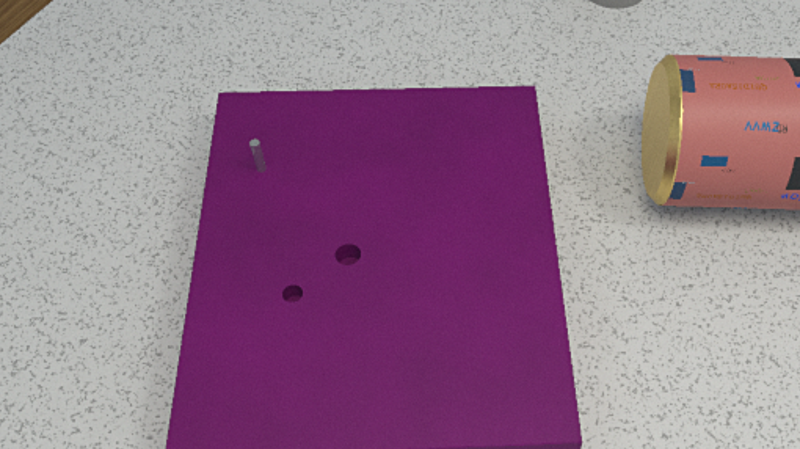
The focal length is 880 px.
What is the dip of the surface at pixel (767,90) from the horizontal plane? roughly 11°
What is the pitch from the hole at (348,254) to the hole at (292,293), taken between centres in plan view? roughly 3.2 centimeters
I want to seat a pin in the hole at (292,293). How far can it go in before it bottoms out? roughly 0.9 centimeters
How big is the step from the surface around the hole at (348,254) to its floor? roughly 1.1 centimeters
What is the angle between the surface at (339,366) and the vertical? roughly 90°
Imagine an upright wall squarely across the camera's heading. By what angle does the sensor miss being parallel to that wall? roughly 52°
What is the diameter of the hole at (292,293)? roughly 0.9 centimeters
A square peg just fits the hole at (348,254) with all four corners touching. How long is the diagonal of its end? roughly 1.2 centimeters
